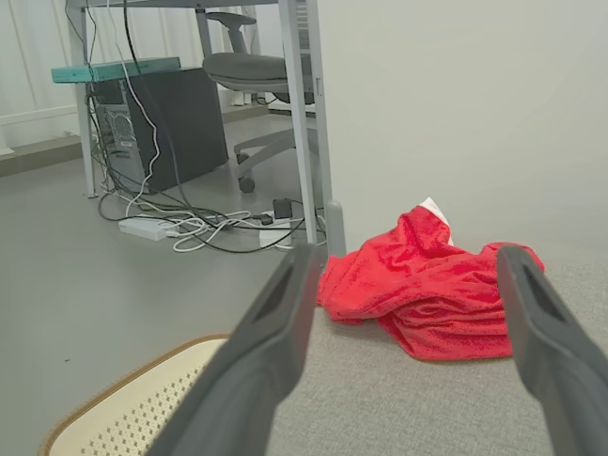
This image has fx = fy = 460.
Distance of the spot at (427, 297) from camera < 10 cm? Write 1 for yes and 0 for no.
0

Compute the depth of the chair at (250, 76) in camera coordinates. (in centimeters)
178.0 cm

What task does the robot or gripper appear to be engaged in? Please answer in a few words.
Picking up a cloth

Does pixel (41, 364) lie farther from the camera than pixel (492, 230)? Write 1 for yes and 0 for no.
1

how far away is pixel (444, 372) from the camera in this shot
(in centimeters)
30.9 cm

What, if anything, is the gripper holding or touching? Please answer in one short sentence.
The gripper does not appear to be holding anything.

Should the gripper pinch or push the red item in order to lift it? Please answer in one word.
Pinch

